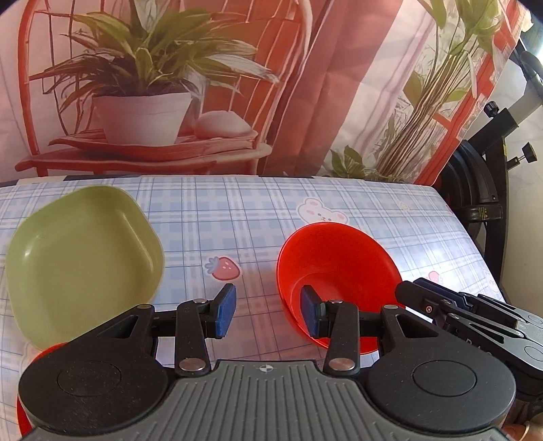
How far is the spot at pixel column 429, row 77 from me, looking through this camera? Measure in cm. Answer: ~33.9 cm
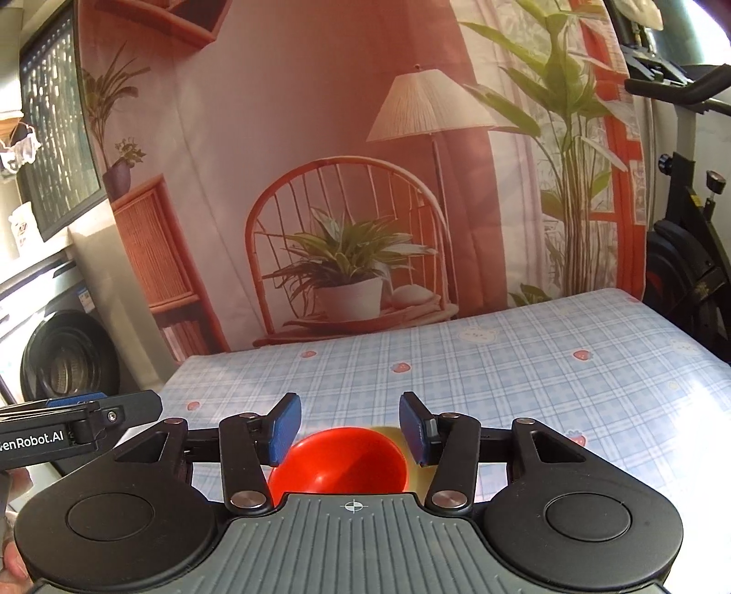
How far is the spot at pixel column 86, row 167 from me, looking through this camera? Measure in cm. Answer: ~109.1 cm
